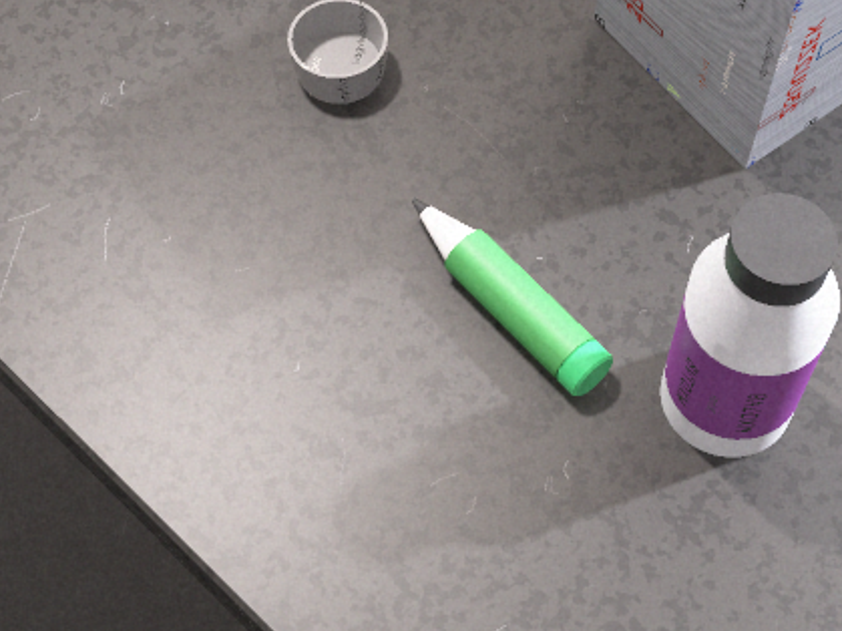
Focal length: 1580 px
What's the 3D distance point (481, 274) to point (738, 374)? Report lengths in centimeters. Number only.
10.5
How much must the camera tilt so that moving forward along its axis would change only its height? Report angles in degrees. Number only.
28
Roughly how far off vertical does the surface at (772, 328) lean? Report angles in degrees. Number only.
24
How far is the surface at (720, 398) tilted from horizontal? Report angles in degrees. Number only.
90
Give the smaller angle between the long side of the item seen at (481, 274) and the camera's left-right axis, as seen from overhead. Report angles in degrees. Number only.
49
